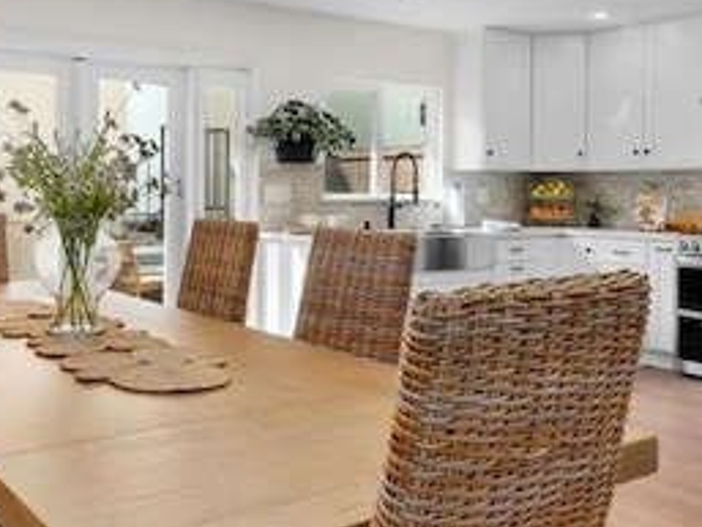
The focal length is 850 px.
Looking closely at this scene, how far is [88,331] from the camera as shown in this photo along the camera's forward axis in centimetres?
210

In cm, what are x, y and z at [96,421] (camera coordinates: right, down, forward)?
(-42, 26, 138)

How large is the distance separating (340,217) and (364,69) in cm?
108

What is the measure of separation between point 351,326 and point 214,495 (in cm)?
122

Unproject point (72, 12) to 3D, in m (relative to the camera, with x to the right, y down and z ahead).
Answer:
(-1.59, -1.43, 4.55)

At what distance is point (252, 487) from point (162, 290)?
13.5ft

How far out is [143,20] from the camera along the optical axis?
4.88m

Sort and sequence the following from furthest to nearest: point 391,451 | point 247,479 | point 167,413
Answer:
point 167,413, point 247,479, point 391,451

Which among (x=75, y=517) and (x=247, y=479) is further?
(x=247, y=479)

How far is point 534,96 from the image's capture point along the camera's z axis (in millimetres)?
6646

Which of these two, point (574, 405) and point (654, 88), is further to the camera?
point (654, 88)

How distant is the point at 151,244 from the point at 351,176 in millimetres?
1776

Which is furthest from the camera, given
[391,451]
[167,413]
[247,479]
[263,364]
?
[263,364]

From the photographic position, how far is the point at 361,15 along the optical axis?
590 cm

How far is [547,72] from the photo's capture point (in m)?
6.60

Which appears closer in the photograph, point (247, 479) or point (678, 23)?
point (247, 479)

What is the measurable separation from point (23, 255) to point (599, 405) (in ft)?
13.4

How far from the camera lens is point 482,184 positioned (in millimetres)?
6895

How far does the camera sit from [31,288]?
10.00 feet

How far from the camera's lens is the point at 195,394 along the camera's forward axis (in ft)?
5.22

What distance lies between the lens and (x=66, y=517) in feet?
3.20

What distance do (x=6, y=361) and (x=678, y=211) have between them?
18.6ft

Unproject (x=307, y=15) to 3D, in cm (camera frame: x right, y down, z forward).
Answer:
(-32, -173, 576)
